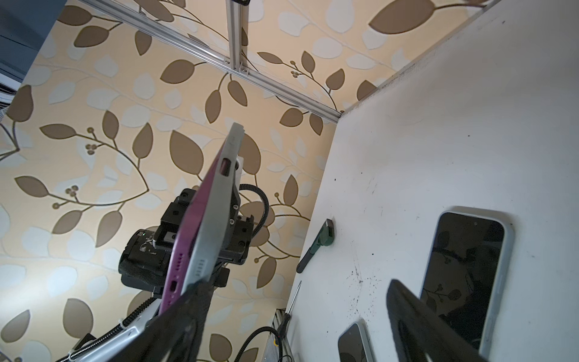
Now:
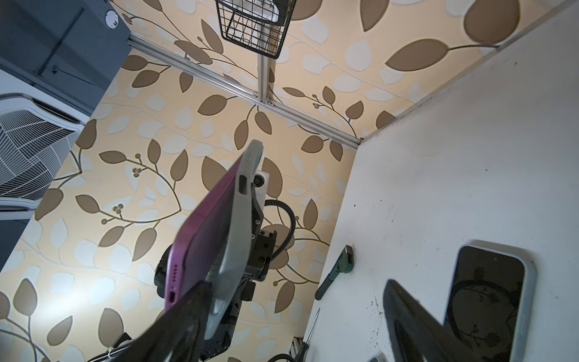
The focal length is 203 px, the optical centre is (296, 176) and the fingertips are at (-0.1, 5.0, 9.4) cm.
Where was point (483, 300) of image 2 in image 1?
[450, 261]
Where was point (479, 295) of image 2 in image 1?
[445, 257]
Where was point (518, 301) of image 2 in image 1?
[497, 261]
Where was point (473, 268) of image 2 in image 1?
[440, 233]
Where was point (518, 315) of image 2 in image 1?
[496, 276]
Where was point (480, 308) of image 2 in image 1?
[447, 269]
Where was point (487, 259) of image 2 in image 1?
[467, 224]
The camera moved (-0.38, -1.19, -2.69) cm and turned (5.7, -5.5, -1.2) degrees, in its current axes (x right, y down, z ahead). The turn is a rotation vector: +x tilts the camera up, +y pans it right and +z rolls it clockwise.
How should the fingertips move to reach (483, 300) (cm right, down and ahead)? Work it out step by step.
In image 1: (450, 261)
Lens distortion: small
With the camera's turn undone = (450, 261) rotated by (-5.7, 5.5, 1.2) degrees = (490, 299)
Parallax in x = 490 − 483 = 7 px, too small to triangulate
Estimated depth ≈ 22.3 cm
Right of the camera ≈ 20.5 cm
Down from the camera ≈ 12.8 cm
From the fingertips = (right, down, depth) − fingertips = (20.5, 12.8, 22.3) − (-0.1, 5.0, 9.4) = (20.6, 7.8, 12.9) cm
Would closing now pinch that exact spot? no
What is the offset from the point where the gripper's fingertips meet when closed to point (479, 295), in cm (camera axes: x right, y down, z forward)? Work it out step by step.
In image 1: (445, 257)
Lens distortion: small
With the camera's turn undone = (445, 257) rotated by (-5.7, 5.5, 1.2) degrees = (484, 293)
Parallax in x = 484 − 479 = 5 px, too small to triangulate
Estimated depth ≈ 22.8 cm
Right of the camera ≈ 20.5 cm
Down from the camera ≈ 12.6 cm
From the fingertips = (right, down, depth) − fingertips = (20.5, 12.6, 22.8) − (-0.1, 5.0, 9.4) = (20.6, 7.6, 13.4) cm
Would closing now pinch that exact spot? no
